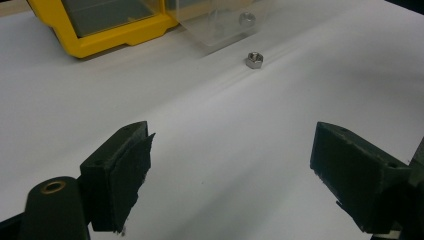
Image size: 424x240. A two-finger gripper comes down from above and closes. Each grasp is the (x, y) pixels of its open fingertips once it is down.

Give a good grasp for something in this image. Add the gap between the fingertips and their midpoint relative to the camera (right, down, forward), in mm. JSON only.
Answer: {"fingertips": [[238, 58], [268, 67]], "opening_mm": 44, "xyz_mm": [58, -81, 306]}

